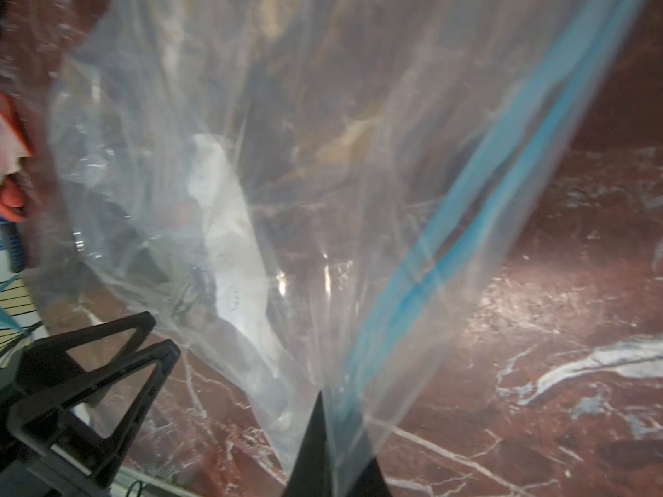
depth of the point at column 107, row 37	20.8 centimetres
measured distance the blue zip strip near column 463, row 194 to the point at column 307, row 139	8.6 centimetres
depth reading for the blue zip strip near column 463, row 194	12.8 centimetres
the point at column 307, row 139 depth estimate	15.6 centimetres
camera-to-point at column 28, row 260 distance	43.8 centimetres
Euclidean distance the point at column 276, row 168 to the point at column 107, row 37	17.2 centimetres
sensor-to-point at column 276, row 168 distance	17.2 centimetres
